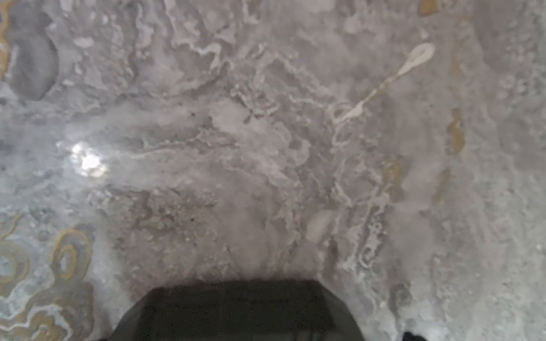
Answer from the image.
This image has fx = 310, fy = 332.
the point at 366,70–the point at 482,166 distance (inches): 1.8
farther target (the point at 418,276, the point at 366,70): point at 418,276
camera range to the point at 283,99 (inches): 3.1
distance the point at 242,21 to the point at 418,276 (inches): 3.5
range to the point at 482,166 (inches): 3.7
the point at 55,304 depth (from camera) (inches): 3.4
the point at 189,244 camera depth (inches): 3.4
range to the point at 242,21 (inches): 2.9
